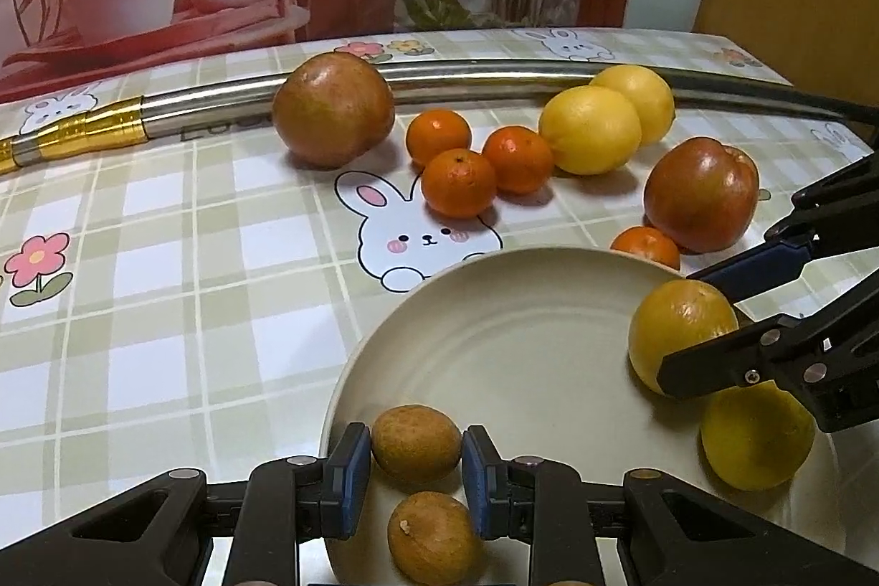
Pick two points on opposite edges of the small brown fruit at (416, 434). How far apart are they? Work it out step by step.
Real size ≈ 2.4 cm
Edge pixels: (416, 404), (416, 483)
Size in pixels = 483 - 404 = 79 px
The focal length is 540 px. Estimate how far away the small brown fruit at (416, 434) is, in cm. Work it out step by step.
Depth = focal length · real size / size in pixels = 540 · 2.4 / 79 = 16.4 cm
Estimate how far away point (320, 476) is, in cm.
11.4
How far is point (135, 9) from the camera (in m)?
0.481
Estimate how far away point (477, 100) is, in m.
0.355
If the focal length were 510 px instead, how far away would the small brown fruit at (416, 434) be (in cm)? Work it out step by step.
Depth = focal length · real size / size in pixels = 510 · 2.4 / 79 = 15.5 cm
